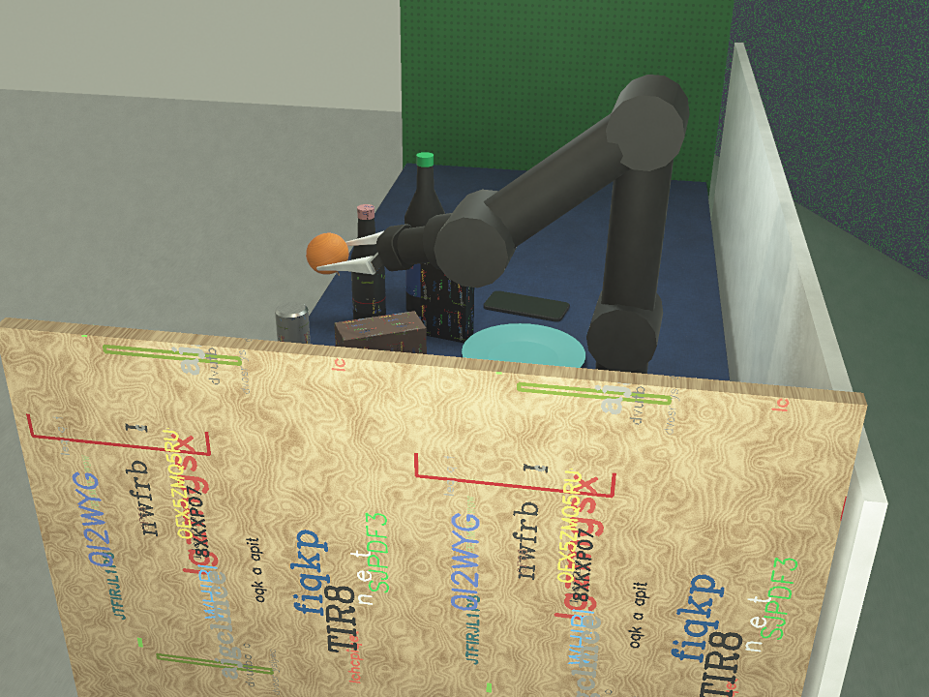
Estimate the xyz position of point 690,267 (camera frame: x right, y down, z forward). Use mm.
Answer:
(467, -167, 2190)

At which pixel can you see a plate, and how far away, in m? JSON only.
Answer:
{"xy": [525, 346], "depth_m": 1.876}

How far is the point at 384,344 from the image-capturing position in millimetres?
1767

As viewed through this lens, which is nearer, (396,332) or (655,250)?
(655,250)

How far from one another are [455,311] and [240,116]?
468.9 cm

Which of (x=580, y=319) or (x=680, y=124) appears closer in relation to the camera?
(x=680, y=124)

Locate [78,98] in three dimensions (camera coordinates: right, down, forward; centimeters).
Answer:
(-236.0, -153.1, 648.8)

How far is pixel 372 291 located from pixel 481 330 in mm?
207

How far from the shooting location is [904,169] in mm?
4334

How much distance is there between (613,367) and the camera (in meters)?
1.527

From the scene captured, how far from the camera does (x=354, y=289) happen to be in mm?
1889

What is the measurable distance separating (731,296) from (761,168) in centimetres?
35.6

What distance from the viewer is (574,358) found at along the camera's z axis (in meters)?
1.821

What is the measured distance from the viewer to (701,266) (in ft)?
7.202

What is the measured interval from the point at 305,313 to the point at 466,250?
0.409 metres

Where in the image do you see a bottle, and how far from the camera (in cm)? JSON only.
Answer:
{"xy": [363, 284], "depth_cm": 187.2}

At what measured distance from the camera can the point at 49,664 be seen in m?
2.409

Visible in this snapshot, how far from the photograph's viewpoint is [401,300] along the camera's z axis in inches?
80.29
